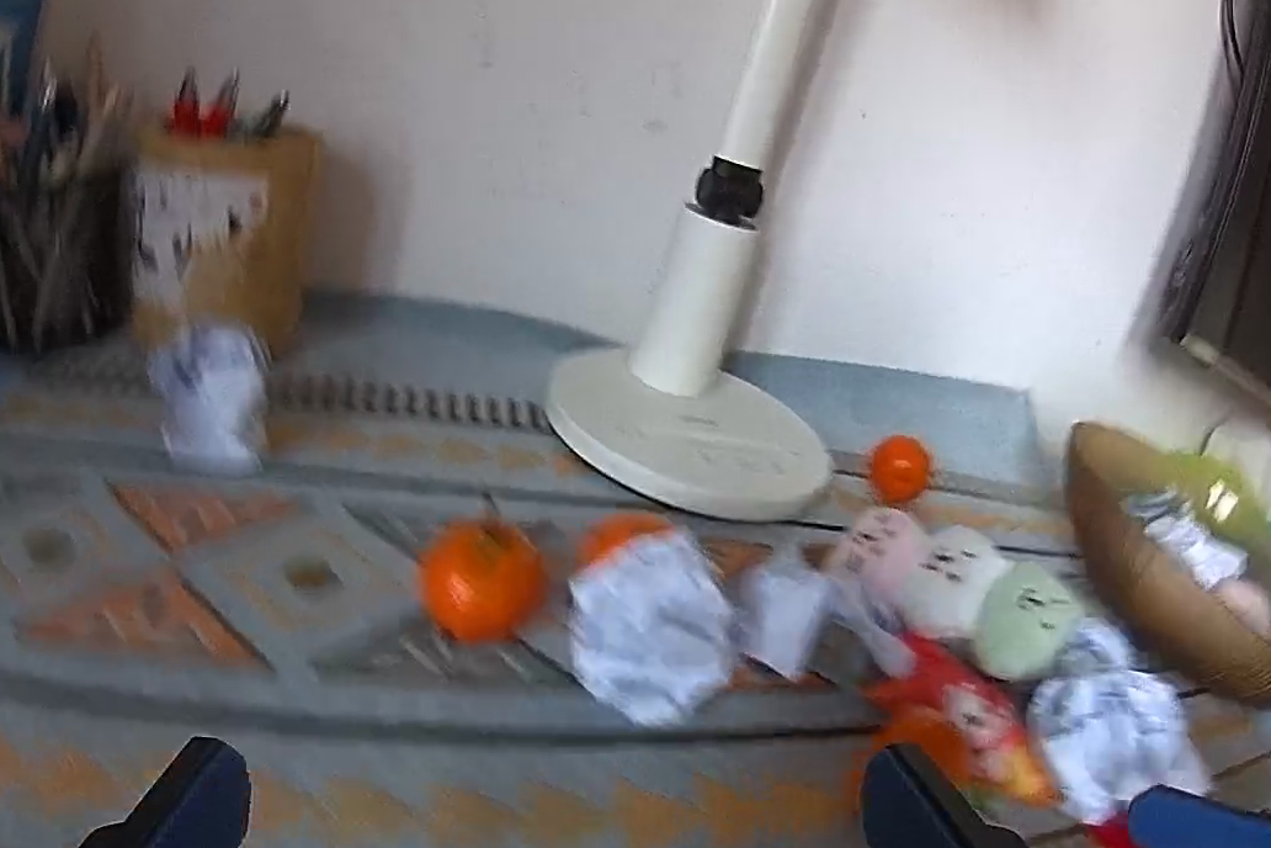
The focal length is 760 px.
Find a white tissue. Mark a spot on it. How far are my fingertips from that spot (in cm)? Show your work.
Where the fingertips would meet: pixel (546, 726), depth ≈ 13.1 cm
White tissue: pixel (649, 609), depth ≈ 21.7 cm
Forward = object depth - fingertip depth = 21.7 - 13.1 = 8.6 cm
Right of the fingertips ≈ 3.0 cm
Down from the fingertips ≈ -1.2 cm
Distance = √(forward² + right² + down²) = √(8.6² + 3.0² + (-1.2)²) = 9.2 cm
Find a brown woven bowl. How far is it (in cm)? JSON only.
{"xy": [1142, 581], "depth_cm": 30.7}
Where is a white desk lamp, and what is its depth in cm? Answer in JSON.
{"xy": [655, 414], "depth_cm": 38.2}
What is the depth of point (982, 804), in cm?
23.0
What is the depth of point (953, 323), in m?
0.492
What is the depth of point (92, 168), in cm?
30.8
